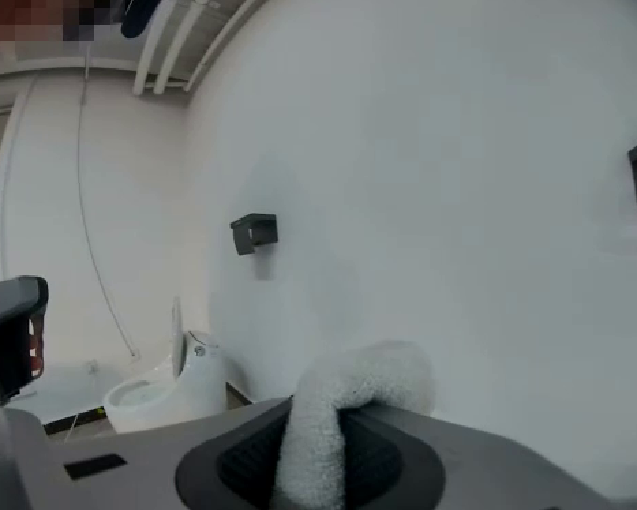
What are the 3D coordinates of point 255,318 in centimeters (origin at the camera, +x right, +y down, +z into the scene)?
(-32.3, 31.9, 98.1)

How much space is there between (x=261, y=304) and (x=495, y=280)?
2.931 ft

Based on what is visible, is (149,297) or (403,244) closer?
(403,244)

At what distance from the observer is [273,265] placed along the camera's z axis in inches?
33.65

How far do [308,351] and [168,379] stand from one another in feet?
2.88

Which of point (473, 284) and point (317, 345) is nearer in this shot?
point (473, 284)

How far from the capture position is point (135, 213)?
1.38 metres

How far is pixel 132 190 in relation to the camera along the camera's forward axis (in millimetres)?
1369

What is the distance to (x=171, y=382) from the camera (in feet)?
2.60

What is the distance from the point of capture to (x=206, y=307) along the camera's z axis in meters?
1.48

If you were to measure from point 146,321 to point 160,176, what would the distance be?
4.182 ft

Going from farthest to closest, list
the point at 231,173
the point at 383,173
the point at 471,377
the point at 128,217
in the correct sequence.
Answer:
the point at 128,217, the point at 231,173, the point at 383,173, the point at 471,377

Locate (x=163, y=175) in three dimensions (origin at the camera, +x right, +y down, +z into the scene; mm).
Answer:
(-1382, -781, 1580)

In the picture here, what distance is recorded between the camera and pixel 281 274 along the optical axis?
82.0cm

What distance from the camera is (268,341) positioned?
92.3 centimetres

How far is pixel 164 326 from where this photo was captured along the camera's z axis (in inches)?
55.93

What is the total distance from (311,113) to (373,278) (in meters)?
0.61

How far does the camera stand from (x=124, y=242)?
4.223ft

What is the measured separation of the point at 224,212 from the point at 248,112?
55.2cm

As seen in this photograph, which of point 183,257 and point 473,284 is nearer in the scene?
point 473,284

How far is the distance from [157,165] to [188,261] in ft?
3.07

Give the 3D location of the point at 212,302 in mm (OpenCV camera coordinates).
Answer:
(-798, 331, 1388)

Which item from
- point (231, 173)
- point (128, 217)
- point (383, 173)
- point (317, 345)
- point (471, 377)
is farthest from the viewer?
point (128, 217)
